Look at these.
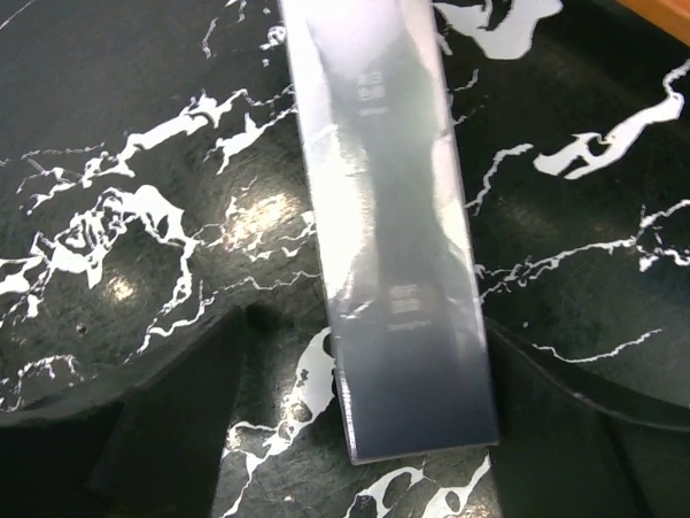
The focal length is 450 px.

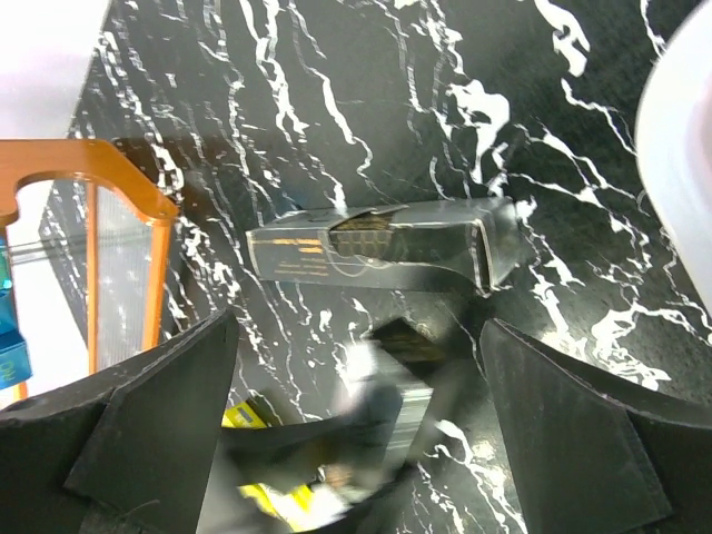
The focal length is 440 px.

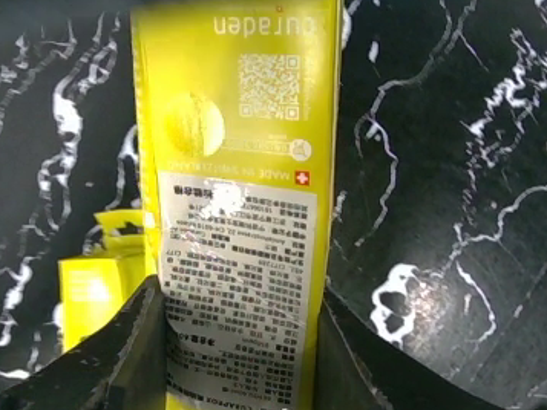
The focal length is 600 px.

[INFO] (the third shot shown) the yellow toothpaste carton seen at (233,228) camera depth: 12 centimetres
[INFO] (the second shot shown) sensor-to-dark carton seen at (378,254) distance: 26 centimetres
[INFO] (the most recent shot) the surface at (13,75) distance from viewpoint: 36 centimetres
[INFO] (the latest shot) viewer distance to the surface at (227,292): 12 centimetres
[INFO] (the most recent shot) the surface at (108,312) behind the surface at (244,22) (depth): 20 centimetres
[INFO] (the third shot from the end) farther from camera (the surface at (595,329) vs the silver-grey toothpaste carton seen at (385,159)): the surface at (595,329)
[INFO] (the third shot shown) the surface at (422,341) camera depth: 31 centimetres
